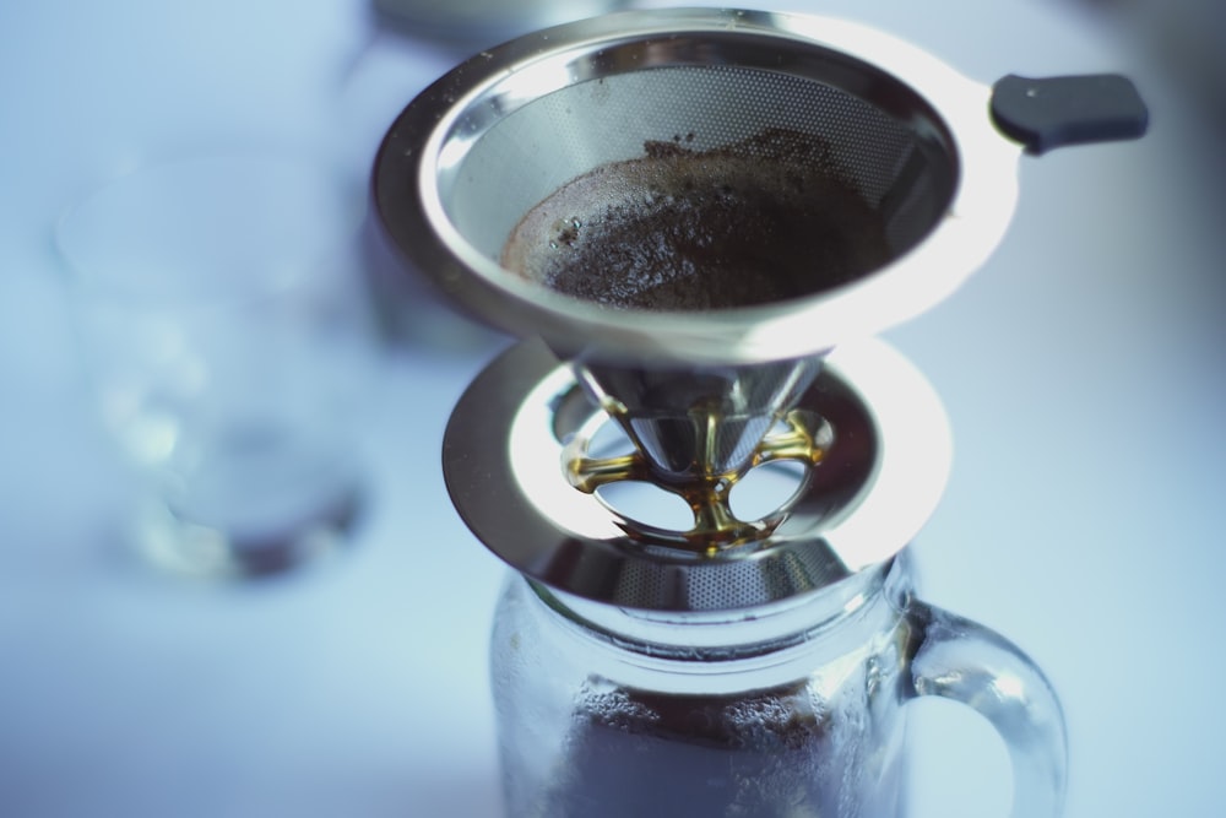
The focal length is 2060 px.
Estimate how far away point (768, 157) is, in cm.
38.9
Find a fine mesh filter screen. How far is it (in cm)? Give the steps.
Position in the image: (696, 125)
Edges: (439, 180), (936, 140)
Size in pixels = √((936 - 439)² + (180 - 140)²) = 499 px
Physical size ≈ 9.3 cm
Distance = focal length × physical size / size in pixels = 2060 × 9.3 / 499 = 38.4 cm
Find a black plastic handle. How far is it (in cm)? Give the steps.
Position in the image: (1068, 109)
Edges: (992, 109), (1148, 110)
Size in pixels = √((1148 - 992)² + (110 - 109)²) = 156 px
Physical size ≈ 2.7 cm
Distance = focal length × physical size / size in pixels = 2060 × 2.7 / 156 = 35.7 cm
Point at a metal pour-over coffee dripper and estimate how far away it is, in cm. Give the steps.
Position in the image: (705, 280)
Edges: (454, 494), (1116, 77)
Size in pixels = √((1116 - 454)² + (494 - 77)²) = 782 px
Physical size ≈ 14.4 cm
Distance = focal length × physical size / size in pixels = 2060 × 14.4 / 782 = 37.9 cm
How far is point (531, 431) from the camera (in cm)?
40.3
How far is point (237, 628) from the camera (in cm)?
55.2
